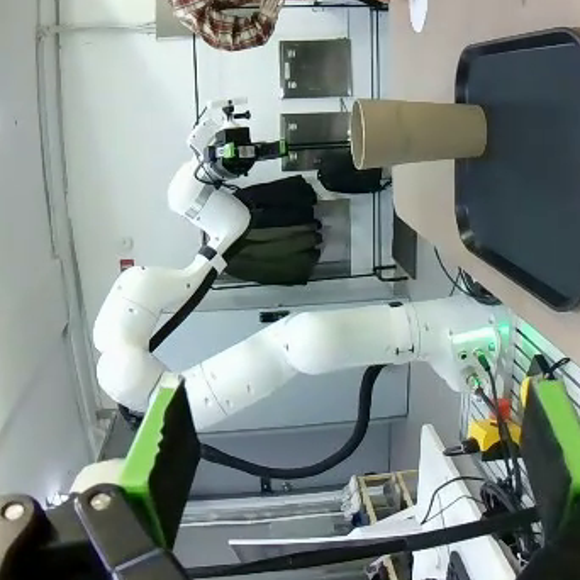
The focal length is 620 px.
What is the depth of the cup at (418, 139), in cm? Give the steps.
Actual span ≈ 6.9 cm
Opposite edges: (418, 102), (418, 161)
Apparent span = 161 - 102 = 59 px
Depth = focal length × actual span / apparent span = 620 × 6.9 / 59 = 72.5 cm
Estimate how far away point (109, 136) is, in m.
4.304
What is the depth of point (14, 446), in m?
3.127
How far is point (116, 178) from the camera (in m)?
4.365
